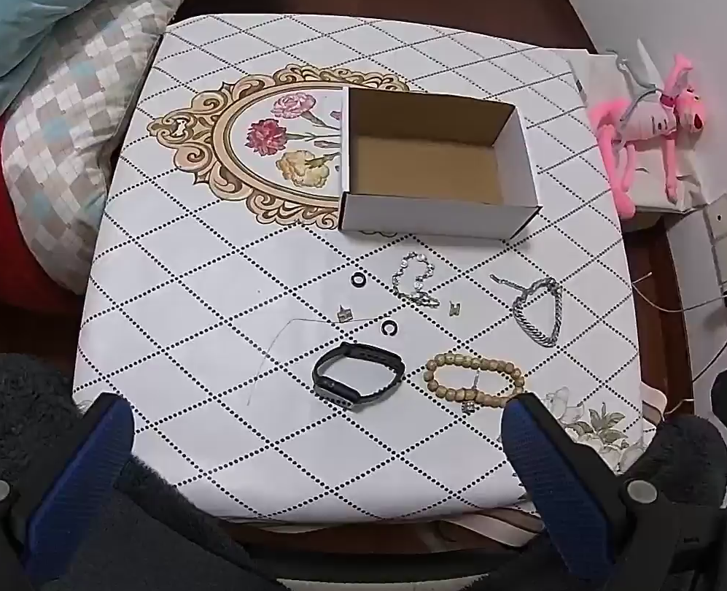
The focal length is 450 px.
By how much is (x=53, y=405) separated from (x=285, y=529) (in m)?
0.23

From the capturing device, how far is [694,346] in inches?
32.06

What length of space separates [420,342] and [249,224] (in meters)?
0.19

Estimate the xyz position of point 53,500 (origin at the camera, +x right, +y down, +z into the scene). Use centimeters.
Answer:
(-5.7, 4.0, 6.3)

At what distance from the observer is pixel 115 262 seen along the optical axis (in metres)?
0.38

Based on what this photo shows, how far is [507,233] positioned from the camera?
42.4cm

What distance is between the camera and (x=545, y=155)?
0.48 m

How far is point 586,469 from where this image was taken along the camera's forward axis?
81mm

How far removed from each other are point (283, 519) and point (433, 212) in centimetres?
29.3

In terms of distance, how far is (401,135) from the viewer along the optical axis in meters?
0.45

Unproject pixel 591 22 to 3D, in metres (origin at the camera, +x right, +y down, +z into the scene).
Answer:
(0.746, -0.827, 1.078)

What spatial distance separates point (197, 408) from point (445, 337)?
22.6 centimetres

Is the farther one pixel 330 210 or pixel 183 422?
pixel 330 210

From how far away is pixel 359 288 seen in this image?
1.325 ft

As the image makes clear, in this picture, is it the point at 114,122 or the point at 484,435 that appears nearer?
the point at 484,435

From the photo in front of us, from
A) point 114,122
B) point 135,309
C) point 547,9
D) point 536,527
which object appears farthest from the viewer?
point 547,9

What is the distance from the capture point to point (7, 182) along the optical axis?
0.36 metres

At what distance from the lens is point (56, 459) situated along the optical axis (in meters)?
0.07

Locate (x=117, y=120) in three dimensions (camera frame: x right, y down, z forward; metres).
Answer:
(-0.290, -0.207, 0.445)

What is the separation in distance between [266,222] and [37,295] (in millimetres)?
377

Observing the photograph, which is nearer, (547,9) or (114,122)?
(114,122)

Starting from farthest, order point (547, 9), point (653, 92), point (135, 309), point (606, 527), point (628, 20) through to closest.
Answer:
point (547, 9)
point (628, 20)
point (653, 92)
point (135, 309)
point (606, 527)

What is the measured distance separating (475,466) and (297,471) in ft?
0.51
